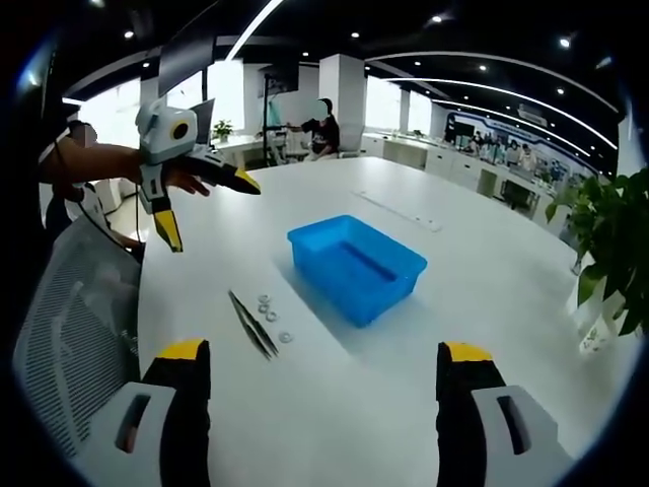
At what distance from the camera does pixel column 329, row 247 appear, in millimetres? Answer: The camera is 362 millimetres from pixel column 329, row 247.
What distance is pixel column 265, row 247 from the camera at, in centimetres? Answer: Around 36.7 centimetres.
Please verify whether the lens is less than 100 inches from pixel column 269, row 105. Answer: Yep
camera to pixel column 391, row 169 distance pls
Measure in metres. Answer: About 0.940 metres from the camera.
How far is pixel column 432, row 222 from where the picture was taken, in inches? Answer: 18.8 inches from the camera.
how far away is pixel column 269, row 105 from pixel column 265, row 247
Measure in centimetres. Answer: ~189.5 centimetres
